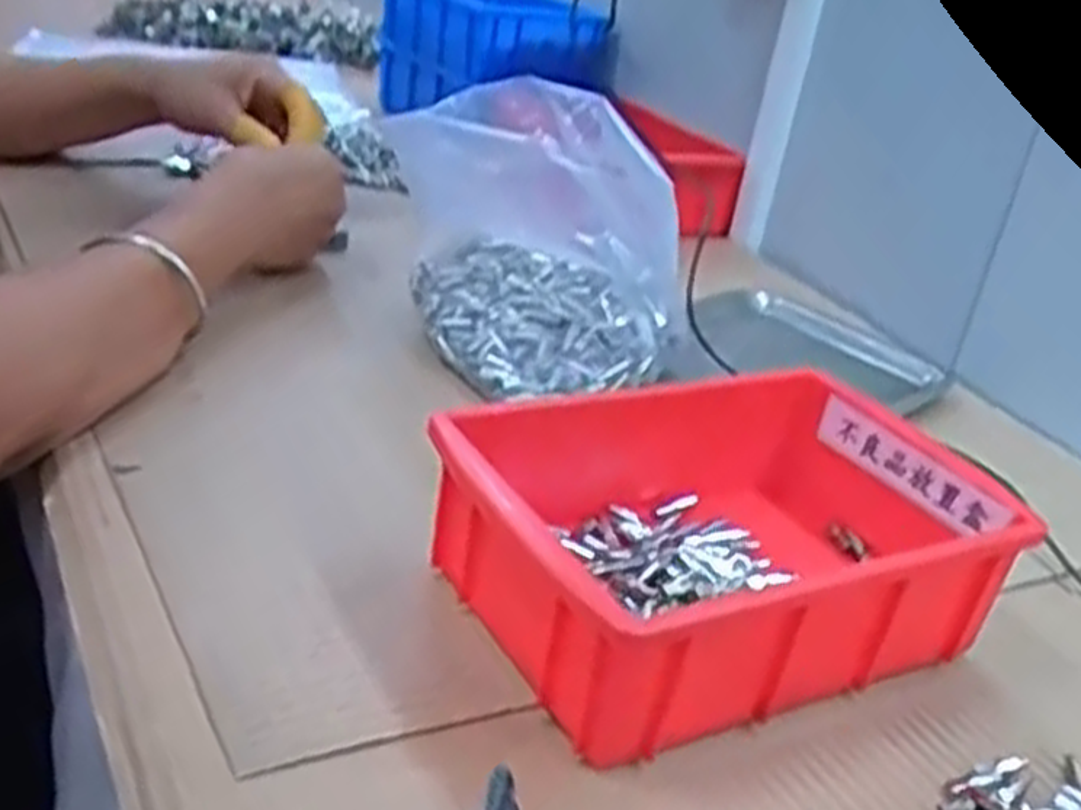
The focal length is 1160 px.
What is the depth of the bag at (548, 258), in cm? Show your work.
Edge pixels: (530, 77), (530, 396)
True span ≈ 17.3 cm
Span in the image = 396 − 77 = 319 px
Depth = focal length × true span / span in the image = 1160 × 17.3 / 319 = 62.9 cm
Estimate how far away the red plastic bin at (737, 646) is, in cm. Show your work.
Edge pixels: (458, 598), (1048, 530)
True span ≈ 22.6 cm
Span in the image = √((1048 − 458)² + (598 − 530)²) = 594 px
Depth = focal length × true span / span in the image = 1160 × 22.6 / 594 = 44.1 cm
